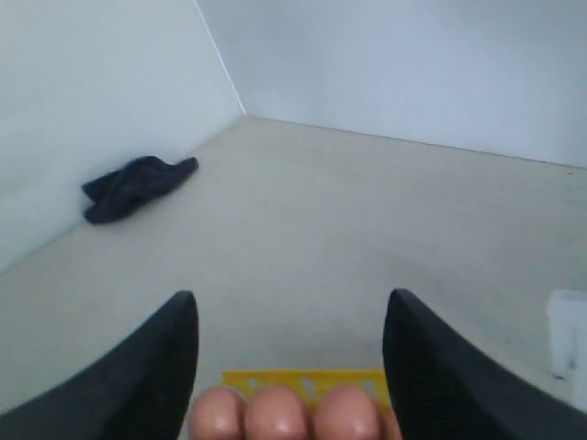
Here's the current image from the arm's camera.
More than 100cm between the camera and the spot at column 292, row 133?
no
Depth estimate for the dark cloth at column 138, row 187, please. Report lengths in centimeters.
approx. 76.6cm
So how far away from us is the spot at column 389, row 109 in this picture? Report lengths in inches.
approx. 24.4in
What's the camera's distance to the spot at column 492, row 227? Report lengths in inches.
approx. 17.7in
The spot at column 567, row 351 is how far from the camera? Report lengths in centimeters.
approx. 32.7cm
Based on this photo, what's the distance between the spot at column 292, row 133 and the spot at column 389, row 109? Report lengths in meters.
approx. 0.237m
